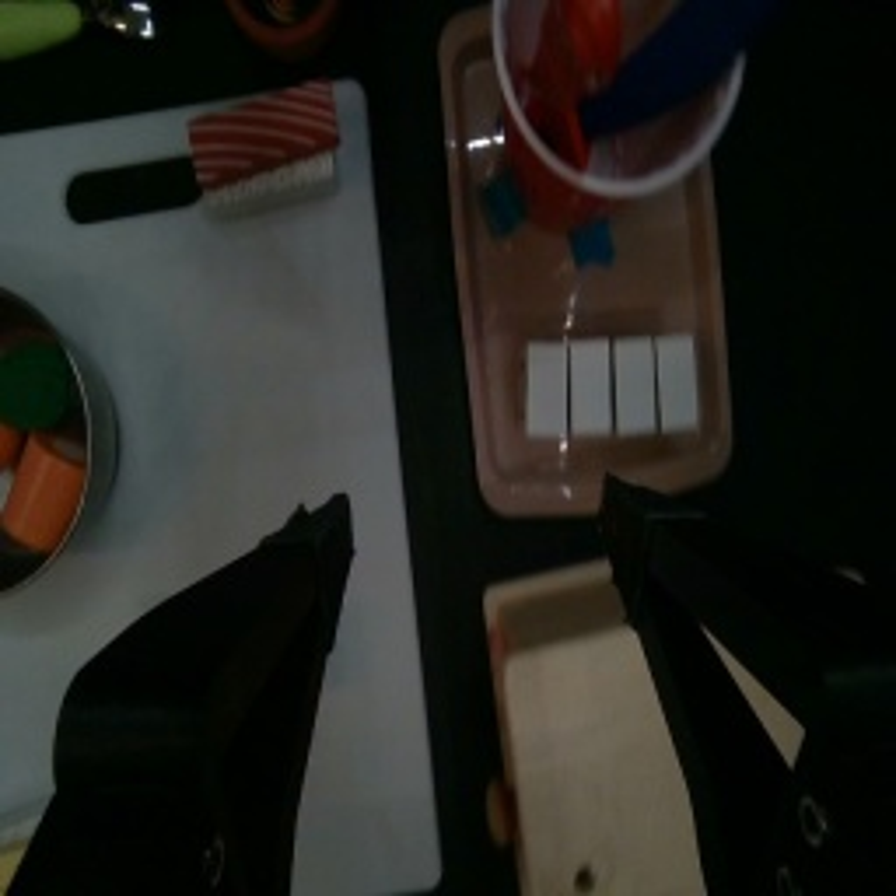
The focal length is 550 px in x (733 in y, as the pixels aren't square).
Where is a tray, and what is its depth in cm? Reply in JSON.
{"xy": [579, 474], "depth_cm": 34.1}
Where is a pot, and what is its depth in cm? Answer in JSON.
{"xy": [29, 421], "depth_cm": 29.5}
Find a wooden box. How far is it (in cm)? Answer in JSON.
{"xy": [624, 754], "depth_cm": 22.9}
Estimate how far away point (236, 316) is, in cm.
34.2
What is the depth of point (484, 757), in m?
0.336
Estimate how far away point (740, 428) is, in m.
0.344
